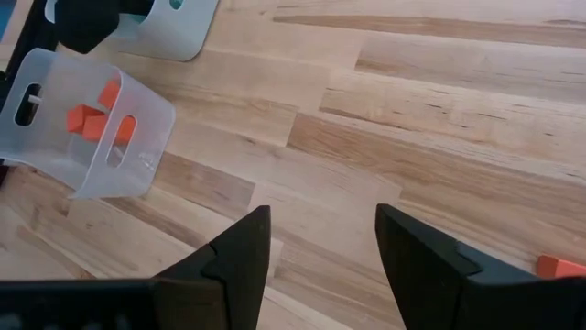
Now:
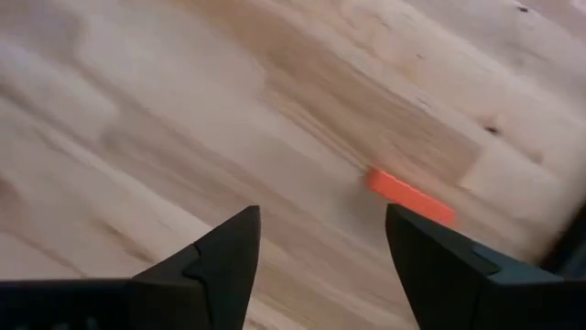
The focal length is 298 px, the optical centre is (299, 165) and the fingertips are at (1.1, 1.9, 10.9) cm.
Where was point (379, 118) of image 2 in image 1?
[526, 202]
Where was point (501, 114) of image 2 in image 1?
out of view
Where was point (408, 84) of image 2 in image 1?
[547, 162]
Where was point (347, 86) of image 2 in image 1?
[479, 180]
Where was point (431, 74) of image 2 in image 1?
[570, 147]
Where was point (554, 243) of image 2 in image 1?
out of view
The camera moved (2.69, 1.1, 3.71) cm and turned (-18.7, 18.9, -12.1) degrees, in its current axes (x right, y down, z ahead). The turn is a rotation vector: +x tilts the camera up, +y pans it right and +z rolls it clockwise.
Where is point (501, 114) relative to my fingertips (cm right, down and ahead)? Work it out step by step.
Same point in image 1: out of view, so can't triangulate
Estimated depth ≈ 22.6 cm
Right of the camera ≈ 15.5 cm
Down from the camera ≈ -4.0 cm
From the fingertips = (right, down, depth) - fingertips = (15.5, -4.0, 22.6) - (1.1, 1.9, 10.9) = (14.4, -5.9, 11.7) cm
Would closing now pinch that exact spot? no
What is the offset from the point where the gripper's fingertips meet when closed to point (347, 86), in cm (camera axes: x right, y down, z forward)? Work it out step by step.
Same point in image 1: (479, 180)
Lens distortion: small
Without the rotation = (479, 180) rotated by (18.7, -18.9, 12.1) degrees = (369, 109)
Parallax in y = 109 - 86 = 23 px
Pixels from centre = 109 - 165 = -56 px
Depth = (focal length · move down - pixels from centre · move ahead) / parallax = (298 · 1.1 - (-56) · 3.71) / 23 = (327.8 - (-207.76)) / 23 = 535.56 / 23 = 23.3 cm
Right of the camera = (x - centre x) · depth / focal length = (347 - 299) · 23.3 / 298 = 3.8 cm
Down from the camera = (y - centre y) · depth / focal length = (86 - 165) · 23.3 / 298 = -6.2 cm
From the fingertips = (right, down, depth) - fingertips = (3.8, -6.2, 23.3) - (1.1, 1.9, 10.9) = (2.7, -8.1, 12.4) cm
Would closing now pinch that exact spot? no
